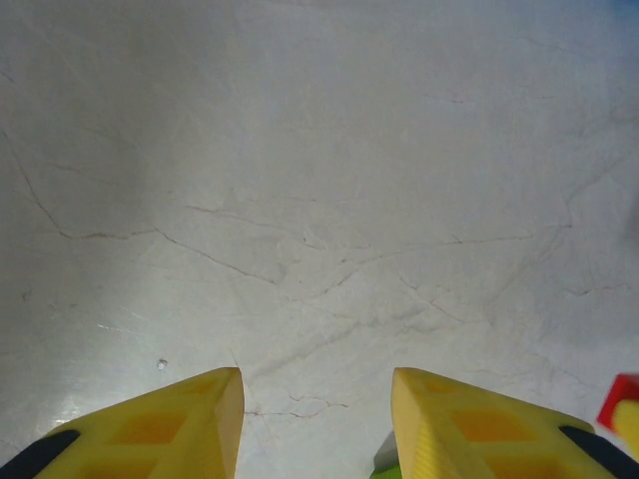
Along the camera's depth axis, how much farther is the spot at (582,34) than the spot at (123,144)? Answer in m. Reply in plain English.
That's about 0.089 metres.
Give me the depth of the spot at (323,199). Answer in m. Reply in plain English.
About 0.196 metres.
Order the spot at (405,259) and the spot at (440,433) by distance to the camera: which is closest? Reply in plain English.
Closer: the spot at (440,433)
How far do you reckon the spot at (323,199) is from the spot at (440,433)? Answer in m. Reply in plain English.
They're about 0.145 metres apart.
Depth estimate for the spot at (173,372), please. Answer in m. Reply in plain English.
I'd say 0.179 metres.
Give me the range from the camera to the spot at (363,271). Answer in m. Reply in plain English.
Depth: 0.210 metres.
dist the spot at (405,259) to the spot at (582,34)? Answer in m. Reply in plain English.
Roughly 0.190 metres in a straight line.
What's the straight distance from the spot at (173,372) over to the spot at (363,271)? Answer in m. Reply in plain English.
Around 0.106 metres, point to point.
